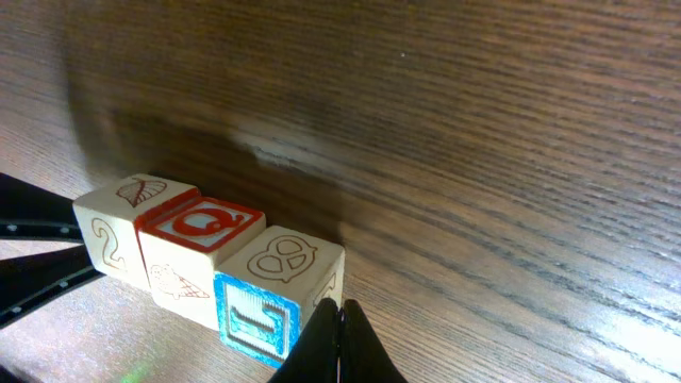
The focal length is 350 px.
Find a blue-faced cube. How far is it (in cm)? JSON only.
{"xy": [282, 272], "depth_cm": 10.0}
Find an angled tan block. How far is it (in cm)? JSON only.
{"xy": [114, 209], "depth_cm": 11.4}
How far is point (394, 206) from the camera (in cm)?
10.3
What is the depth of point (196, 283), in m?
0.104
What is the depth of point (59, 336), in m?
0.255
